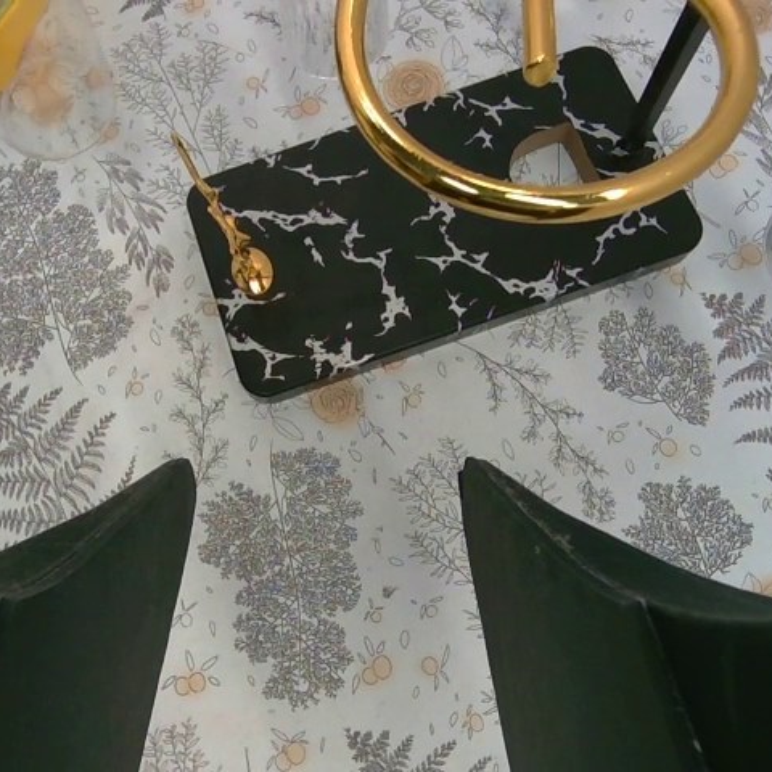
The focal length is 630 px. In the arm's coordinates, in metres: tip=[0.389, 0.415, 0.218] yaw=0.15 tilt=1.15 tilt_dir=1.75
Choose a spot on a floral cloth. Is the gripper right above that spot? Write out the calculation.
Floral cloth: pixel (18, 304)
Spot straight below the gripper: (360, 528)
Offset right in the image ≈ -0.207 m
Offset up in the image ≈ 0.135 m
Image right, in the arm's axes = (cos(yaw), sin(yaw)) = (cos(0.15), sin(0.15)) = (0.989, 0.149)
Image up, in the arm's axes = (-sin(yaw), cos(yaw)) = (-0.149, 0.989)
Move = offset right * image right + offset up * image up = -0.207 * (0.989, 0.149) + 0.135 * (-0.149, 0.989) = (-0.225, 0.103) m
Target = tip + move = (0.389, 0.415) + (-0.225, 0.103) = (0.164, 0.518) m
Length of the move = sqrt((-0.225)^2 + 0.103^2) = 0.247 m
Lined up (within 0.02 m)? 0.247 >= 0.02, so no
